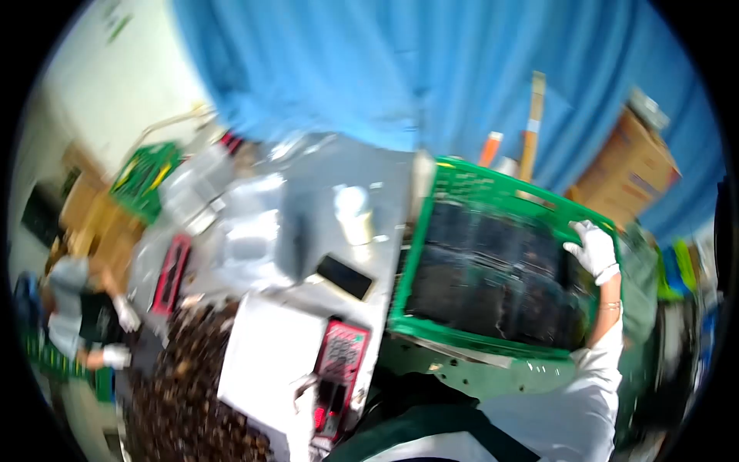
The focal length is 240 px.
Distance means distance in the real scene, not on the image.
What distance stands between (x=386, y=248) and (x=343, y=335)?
264 mm

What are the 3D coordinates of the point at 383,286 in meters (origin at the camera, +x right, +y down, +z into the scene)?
(0.032, 0.126, 0.596)

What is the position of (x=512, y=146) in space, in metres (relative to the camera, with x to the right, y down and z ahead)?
(0.572, -0.364, 0.781)

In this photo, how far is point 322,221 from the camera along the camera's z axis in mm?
787

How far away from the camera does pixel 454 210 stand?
0.61m

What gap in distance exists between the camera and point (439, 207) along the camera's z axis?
62.3 centimetres

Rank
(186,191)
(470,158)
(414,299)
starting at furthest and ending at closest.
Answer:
1. (470,158)
2. (186,191)
3. (414,299)

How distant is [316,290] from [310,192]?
35.0cm

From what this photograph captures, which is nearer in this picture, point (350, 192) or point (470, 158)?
point (350, 192)

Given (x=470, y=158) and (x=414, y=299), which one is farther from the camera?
(x=470, y=158)

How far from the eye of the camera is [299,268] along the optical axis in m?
0.63

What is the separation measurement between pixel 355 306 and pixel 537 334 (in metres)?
0.47

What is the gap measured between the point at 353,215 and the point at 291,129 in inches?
25.71

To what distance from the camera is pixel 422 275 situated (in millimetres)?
518

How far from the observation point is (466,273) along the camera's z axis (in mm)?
508

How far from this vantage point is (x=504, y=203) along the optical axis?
600 mm

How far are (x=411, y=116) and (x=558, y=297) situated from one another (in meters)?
0.75

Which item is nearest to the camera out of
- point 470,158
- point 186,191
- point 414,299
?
point 414,299

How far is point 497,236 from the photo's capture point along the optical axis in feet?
1.80

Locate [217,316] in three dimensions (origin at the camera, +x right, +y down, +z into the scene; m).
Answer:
(-0.463, 0.240, 0.582)

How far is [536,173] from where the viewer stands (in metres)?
0.79

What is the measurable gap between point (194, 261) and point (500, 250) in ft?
3.25
